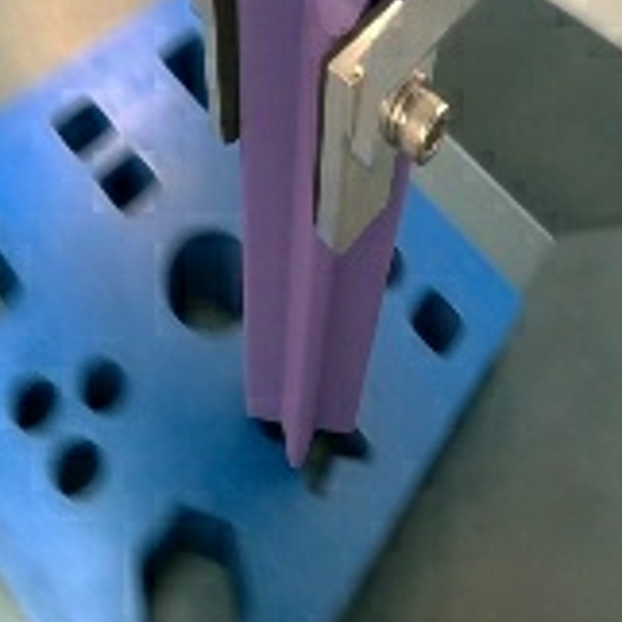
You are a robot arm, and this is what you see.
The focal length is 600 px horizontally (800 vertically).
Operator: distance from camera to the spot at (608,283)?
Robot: 33.0 cm
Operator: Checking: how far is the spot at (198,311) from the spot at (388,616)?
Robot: 14.0 cm
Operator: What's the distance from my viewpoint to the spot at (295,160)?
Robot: 15.2 cm
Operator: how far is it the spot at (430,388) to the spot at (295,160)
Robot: 14.4 cm
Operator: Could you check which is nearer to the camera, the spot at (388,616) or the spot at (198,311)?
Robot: the spot at (388,616)
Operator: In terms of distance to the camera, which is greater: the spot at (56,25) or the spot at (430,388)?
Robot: the spot at (56,25)
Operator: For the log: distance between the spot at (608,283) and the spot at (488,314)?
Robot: 8.1 cm
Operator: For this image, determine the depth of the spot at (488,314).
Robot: 29.5 cm
